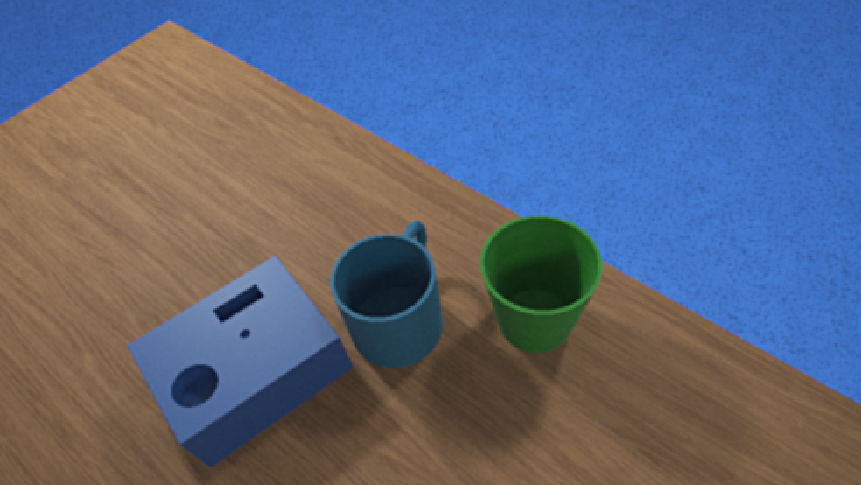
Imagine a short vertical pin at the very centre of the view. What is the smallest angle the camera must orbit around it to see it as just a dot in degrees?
38
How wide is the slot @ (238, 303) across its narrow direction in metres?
0.016
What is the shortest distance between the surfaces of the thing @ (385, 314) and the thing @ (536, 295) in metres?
0.036
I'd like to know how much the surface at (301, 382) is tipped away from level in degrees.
90
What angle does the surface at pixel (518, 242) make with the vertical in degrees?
9
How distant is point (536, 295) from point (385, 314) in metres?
0.135
